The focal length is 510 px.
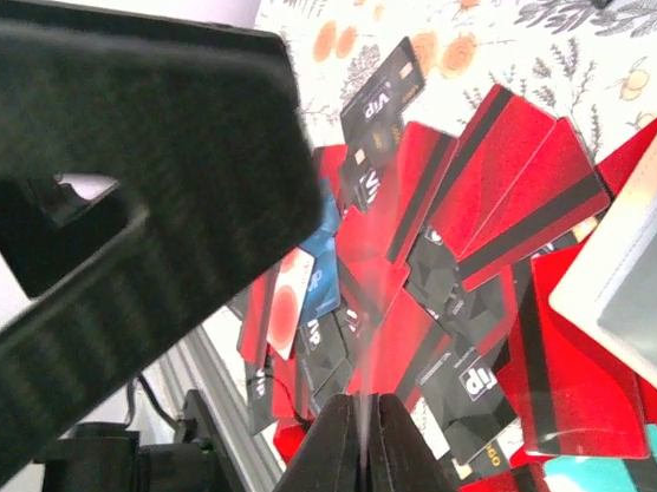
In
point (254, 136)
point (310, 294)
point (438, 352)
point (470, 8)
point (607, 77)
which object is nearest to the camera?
point (254, 136)

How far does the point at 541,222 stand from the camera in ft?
0.761

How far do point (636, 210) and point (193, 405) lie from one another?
47.4 centimetres

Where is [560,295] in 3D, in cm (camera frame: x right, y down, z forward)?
(9.9, 2.1, 20.9)

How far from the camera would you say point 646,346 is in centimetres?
17.3

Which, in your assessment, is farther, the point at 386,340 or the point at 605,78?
the point at 386,340

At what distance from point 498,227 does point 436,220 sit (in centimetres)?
4.6

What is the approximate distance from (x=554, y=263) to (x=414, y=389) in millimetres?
111

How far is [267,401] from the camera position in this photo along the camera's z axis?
0.430m

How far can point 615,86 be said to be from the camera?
0.215m

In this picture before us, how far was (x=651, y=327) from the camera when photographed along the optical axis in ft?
0.568

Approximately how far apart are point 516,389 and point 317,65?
1.118 ft

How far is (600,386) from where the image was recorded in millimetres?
196

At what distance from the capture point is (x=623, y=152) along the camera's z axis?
0.675 feet

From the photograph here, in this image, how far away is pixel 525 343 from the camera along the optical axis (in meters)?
0.228

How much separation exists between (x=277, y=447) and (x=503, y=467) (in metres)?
0.222

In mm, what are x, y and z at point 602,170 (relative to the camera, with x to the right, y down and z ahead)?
(119, -33, 213)

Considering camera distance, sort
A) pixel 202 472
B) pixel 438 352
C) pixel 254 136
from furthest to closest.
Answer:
1. pixel 202 472
2. pixel 438 352
3. pixel 254 136

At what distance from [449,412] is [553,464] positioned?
6.1 cm

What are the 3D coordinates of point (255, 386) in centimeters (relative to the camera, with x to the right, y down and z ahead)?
(-6.3, 12.4, 45.2)

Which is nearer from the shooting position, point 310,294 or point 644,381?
point 644,381

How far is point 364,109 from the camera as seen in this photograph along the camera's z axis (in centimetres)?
38.1

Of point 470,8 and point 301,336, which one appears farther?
point 301,336
